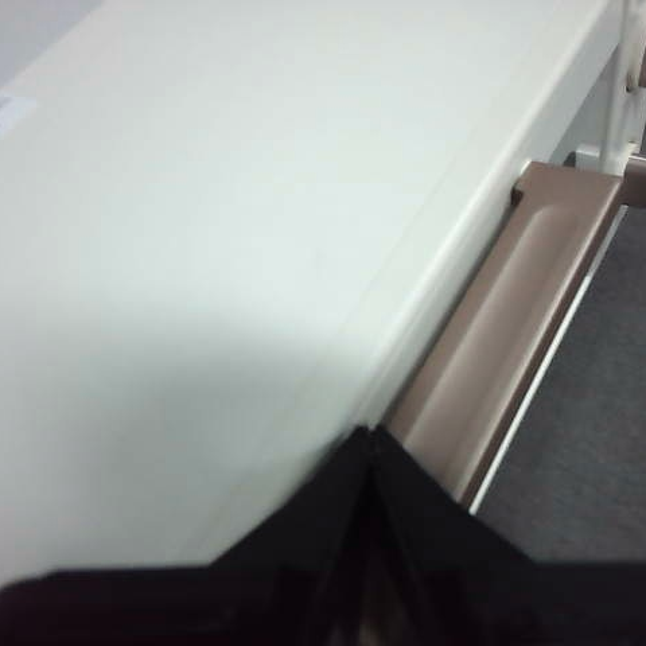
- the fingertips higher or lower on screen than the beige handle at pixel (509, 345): Lower
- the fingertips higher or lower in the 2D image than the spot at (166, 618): Higher
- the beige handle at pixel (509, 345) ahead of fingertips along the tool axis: 1 in
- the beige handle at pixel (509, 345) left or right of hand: Right
